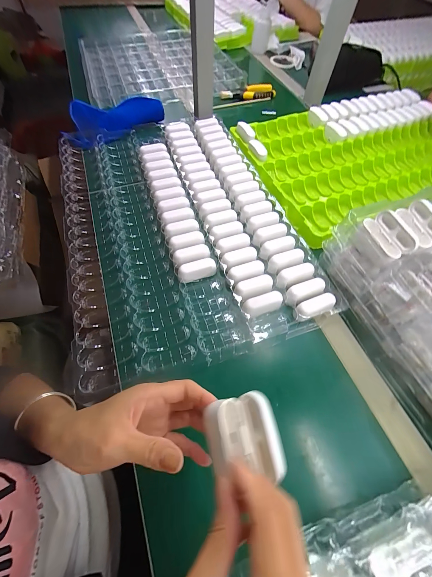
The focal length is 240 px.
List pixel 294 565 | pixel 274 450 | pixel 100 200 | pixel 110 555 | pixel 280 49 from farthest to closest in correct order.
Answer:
1. pixel 280 49
2. pixel 100 200
3. pixel 110 555
4. pixel 274 450
5. pixel 294 565

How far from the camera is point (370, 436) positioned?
1.021 feet

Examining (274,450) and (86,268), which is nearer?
(274,450)

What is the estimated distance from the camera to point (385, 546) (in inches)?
8.57

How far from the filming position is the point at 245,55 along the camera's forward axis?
0.96 meters

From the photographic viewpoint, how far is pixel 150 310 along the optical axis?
360 millimetres

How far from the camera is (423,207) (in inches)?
12.73

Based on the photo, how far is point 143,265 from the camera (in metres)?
0.41

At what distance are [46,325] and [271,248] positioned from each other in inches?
37.30

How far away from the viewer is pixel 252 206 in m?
0.45

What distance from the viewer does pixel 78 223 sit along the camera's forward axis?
0.44 m

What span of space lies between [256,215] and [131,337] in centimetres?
30.4

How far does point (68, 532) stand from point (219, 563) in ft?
0.77

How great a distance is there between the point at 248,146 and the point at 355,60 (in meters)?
0.58

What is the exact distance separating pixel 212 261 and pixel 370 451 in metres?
0.34

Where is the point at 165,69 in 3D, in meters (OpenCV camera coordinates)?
(-0.158, -0.688, 0.742)

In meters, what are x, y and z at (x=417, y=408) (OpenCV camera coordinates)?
(0.269, 0.160, 0.314)

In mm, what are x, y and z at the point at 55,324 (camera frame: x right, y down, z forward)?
(-641, 143, 939)

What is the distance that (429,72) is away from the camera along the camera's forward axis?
32.90 inches

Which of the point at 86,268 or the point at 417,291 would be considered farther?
the point at 86,268

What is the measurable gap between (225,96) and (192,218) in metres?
0.54

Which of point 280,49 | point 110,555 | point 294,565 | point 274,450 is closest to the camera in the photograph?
point 294,565
